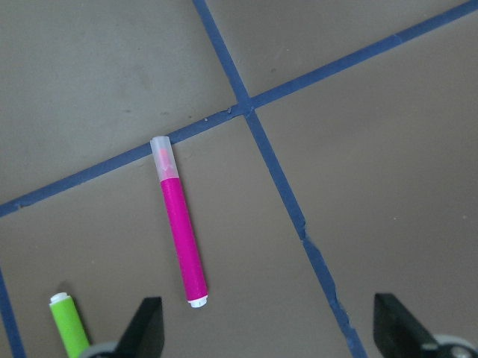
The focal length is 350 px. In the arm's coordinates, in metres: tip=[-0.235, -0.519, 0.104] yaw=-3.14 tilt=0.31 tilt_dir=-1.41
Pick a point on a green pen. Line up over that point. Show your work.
Green pen: at (69, 325)
Going straight down, the gripper lands at: (264, 281)
Offset right in the picture ≈ -0.146 m
Offset up in the picture ≈ -0.030 m
Picture right, in the arm's axes = (cos(yaw), sin(yaw)) = (cos(-3.14), sin(-3.14)) = (-1.000, -0.002)
Picture up, in the arm's axes = (-sin(yaw), cos(yaw)) = (0.002, -1.000)
Move = offset right × picture right + offset up × picture up = -0.146 × (-1.000, -0.002) + (-0.030) × (0.002, -1.000) = (0.146, 0.030) m
Target = tip + move = (-0.235, -0.519) + (0.146, 0.030) = (-0.089, -0.489) m
Distance to move = √(0.146² + 0.030²) = 0.149 m
Lined up before the move (within 0.02 m)? 0.149 ≥ 0.02, so no
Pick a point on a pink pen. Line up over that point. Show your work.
Pink pen: at (180, 232)
Going straight down, the gripper lands at: (264, 281)
Offset right in the picture ≈ -0.062 m
Offset up in the picture ≈ 0.037 m
Picture right, in the arm's axes = (cos(yaw), sin(yaw)) = (cos(-3.14), sin(-3.14)) = (-1.000, -0.002)
Picture up, in the arm's axes = (-sin(yaw), cos(yaw)) = (0.002, -1.000)
Move = offset right × picture right + offset up × picture up = -0.062 × (-1.000, -0.002) + 0.037 × (0.002, -1.000) = (0.062, -0.037) m
Target = tip + move = (-0.235, -0.519) + (0.062, -0.037) = (-0.173, -0.556) m
Distance to move = √(0.062² + (-0.037)²) = 0.072 m
Lined up before the move (within 0.02 m)? 0.072 ≥ 0.02, so no
